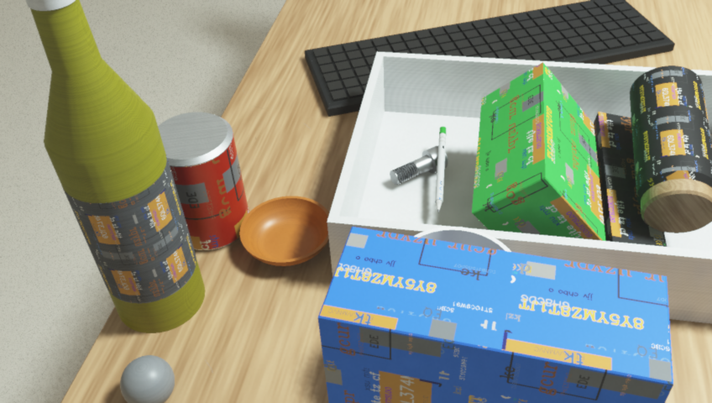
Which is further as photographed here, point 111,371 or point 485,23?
point 485,23

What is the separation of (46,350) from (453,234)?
1.180m

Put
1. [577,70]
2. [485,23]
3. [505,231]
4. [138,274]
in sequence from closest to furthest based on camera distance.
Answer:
[138,274]
[505,231]
[577,70]
[485,23]

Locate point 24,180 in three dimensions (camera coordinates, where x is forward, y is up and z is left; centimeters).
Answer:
(181.8, 5.5, 84.7)

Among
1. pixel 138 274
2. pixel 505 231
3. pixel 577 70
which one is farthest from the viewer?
pixel 577 70

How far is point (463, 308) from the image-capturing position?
1.082 feet

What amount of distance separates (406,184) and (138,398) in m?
0.328

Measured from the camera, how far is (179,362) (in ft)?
1.881

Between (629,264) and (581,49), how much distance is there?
386 millimetres

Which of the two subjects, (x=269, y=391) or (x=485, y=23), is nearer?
(x=269, y=391)

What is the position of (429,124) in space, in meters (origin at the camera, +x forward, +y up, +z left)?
(0.782, 0.085, -0.081)

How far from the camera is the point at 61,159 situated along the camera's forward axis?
47.1 centimetres

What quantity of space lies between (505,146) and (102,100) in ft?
1.075

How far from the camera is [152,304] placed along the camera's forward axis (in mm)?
571

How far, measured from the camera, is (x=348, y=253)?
1.174ft

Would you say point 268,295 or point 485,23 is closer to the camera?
point 268,295

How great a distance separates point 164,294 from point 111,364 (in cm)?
7.3

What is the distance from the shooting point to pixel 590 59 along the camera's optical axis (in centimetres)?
84.6

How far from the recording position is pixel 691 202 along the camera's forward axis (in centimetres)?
56.4

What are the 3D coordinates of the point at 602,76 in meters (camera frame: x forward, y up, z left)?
(0.725, 0.127, -0.251)

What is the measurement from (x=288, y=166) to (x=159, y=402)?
29.5cm

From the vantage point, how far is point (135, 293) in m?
0.559

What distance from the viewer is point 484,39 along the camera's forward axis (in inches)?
34.73
